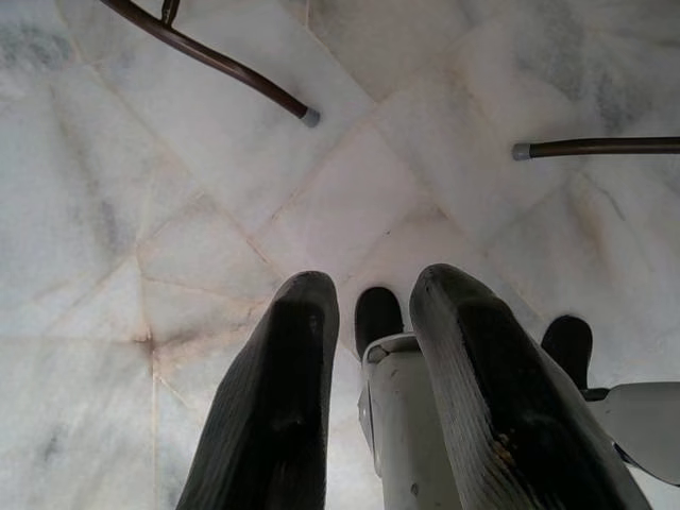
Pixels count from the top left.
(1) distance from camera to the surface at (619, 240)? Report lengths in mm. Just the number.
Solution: 701
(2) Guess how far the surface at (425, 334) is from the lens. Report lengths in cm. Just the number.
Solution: 9.1
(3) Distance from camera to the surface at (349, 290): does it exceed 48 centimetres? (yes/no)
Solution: Yes.
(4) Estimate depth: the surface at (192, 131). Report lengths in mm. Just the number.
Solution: 704
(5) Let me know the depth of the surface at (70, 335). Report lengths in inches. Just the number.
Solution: 27.1
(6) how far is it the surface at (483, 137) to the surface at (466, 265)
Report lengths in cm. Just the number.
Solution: 20.8
